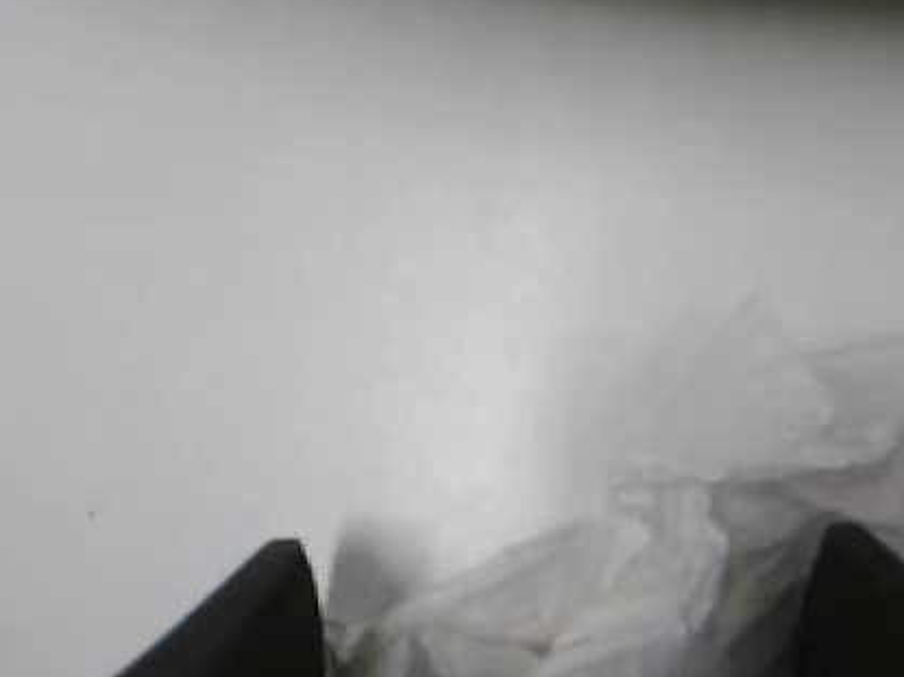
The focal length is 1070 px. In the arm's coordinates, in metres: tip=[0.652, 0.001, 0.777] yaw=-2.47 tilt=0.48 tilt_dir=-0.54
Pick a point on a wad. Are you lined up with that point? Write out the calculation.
Wad: pixel (617, 619)
Where the gripper would land: (567, 626)
Gap right in the image ≈ 0.007 m
Gap up in the image ≈ 0.002 m
Image right, in the arm's axes = (cos(yaw), sin(yaw)) = (cos(-2.47), sin(-2.47)) = (-0.783, -0.622)
Image up, in the arm's axes = (-sin(yaw), cos(yaw)) = (0.622, -0.783)
Move = gap right · image right + gap up · image up = 0.007 · (-0.783, -0.622) + 0.002 · (0.622, -0.783) = (-0.004, -0.006) m
Target = tip + move = (0.652, 0.001) + (-0.004, -0.006) = (0.648, -0.005) m
Length of the move = √((-0.004)² + (-0.006)²) = 0.007 m
Lined up (within 0.02 m)? 0.007 < 0.02, so yes
